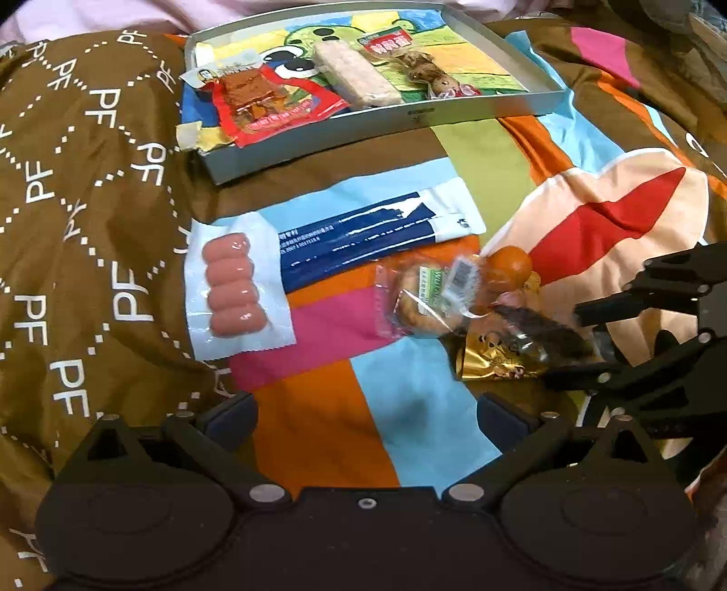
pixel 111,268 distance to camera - 146 millimeters.
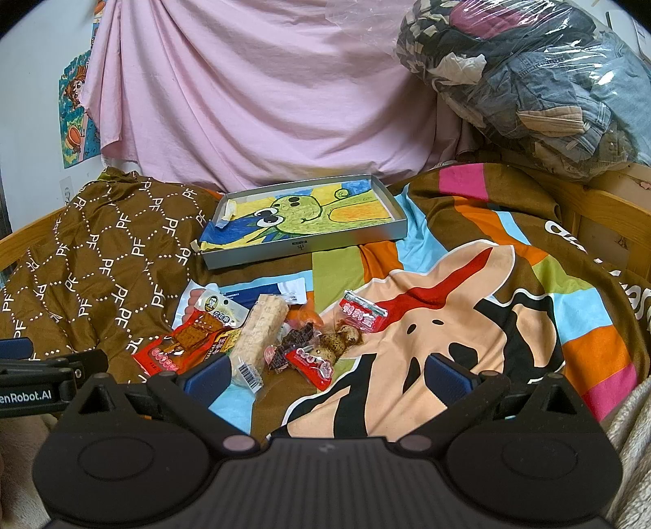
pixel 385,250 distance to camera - 476 millimeters.
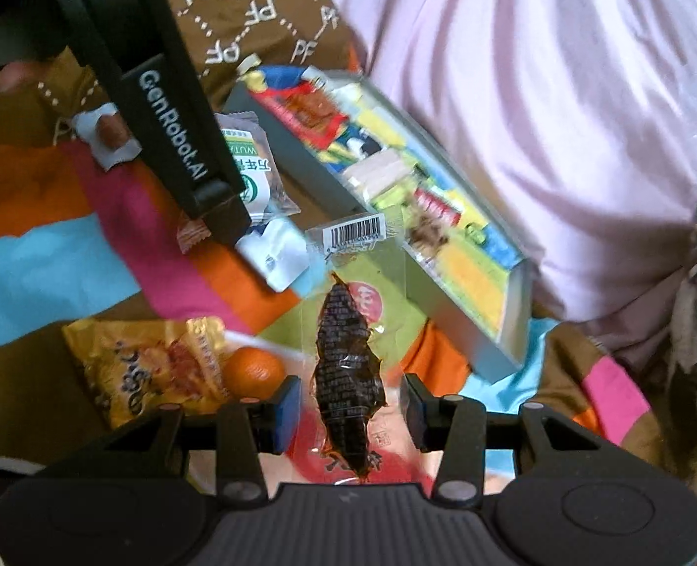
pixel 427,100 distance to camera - 446 millimeters.
